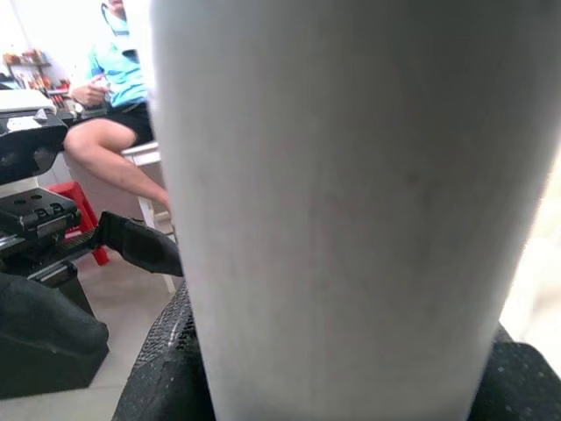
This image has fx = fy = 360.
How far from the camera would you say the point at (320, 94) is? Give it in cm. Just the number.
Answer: 4.3
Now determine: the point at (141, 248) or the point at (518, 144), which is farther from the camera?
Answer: point at (141, 248)
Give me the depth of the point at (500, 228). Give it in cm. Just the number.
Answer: 5.1
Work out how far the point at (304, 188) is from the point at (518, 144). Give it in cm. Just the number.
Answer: 2.9
